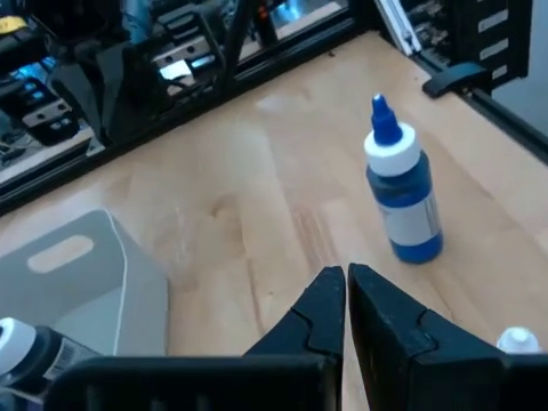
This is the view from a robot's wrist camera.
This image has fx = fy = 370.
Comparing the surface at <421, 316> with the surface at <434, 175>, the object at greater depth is the surface at <434, 175>.
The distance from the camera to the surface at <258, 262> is thirty centimetres.
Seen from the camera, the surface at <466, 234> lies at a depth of twenty-four centimetres.
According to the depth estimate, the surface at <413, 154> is eighteen centimetres from the camera.
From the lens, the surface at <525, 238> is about twenty-two centimetres away.
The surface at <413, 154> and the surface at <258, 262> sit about sixteen centimetres from each other.
